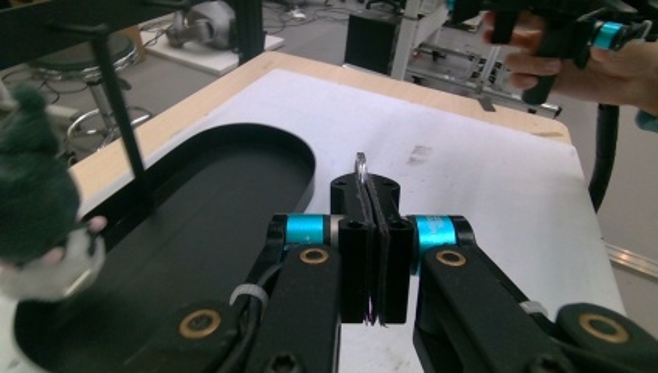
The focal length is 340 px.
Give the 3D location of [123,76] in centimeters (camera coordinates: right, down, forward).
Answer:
(-117.4, -62.3, 190.4)

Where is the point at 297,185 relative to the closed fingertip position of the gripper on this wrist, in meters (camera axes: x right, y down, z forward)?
(-0.046, -0.008, 0.264)

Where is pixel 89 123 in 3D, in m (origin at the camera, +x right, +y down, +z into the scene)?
(-1.057, -0.276, 1.469)

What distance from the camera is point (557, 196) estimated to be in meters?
0.407

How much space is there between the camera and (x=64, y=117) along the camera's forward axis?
145.1cm

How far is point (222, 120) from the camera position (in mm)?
466

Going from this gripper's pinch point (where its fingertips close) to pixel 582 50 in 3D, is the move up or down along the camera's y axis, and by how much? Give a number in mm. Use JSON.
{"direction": "up", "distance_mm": 95}

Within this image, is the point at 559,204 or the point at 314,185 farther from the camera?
the point at 559,204

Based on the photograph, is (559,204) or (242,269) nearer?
(242,269)

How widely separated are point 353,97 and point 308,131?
0.430 feet

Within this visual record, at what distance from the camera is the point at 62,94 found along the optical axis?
5.554ft

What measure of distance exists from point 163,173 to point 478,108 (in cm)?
51.6

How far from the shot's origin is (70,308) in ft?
0.824

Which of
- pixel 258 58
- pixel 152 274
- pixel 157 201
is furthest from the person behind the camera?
pixel 258 58

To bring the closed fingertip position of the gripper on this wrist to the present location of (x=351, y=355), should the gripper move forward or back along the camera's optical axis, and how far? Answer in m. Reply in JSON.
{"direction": "forward", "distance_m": 0.132}

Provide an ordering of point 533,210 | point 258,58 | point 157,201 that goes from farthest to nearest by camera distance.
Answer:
point 258,58, point 533,210, point 157,201

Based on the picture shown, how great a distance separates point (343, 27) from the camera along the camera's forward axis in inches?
117.21

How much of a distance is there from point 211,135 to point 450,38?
2895mm

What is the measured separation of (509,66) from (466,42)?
2784mm

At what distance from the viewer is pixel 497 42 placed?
305mm

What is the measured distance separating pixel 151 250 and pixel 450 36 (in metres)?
3.064

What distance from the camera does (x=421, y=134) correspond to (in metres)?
0.483

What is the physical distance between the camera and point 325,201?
36.5 centimetres

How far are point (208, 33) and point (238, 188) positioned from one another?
2113 millimetres

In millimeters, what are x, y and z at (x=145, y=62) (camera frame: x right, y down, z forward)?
(-1139, -762, 2067)

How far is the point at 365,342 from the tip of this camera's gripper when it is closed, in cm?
18.0

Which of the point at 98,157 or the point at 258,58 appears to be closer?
the point at 98,157
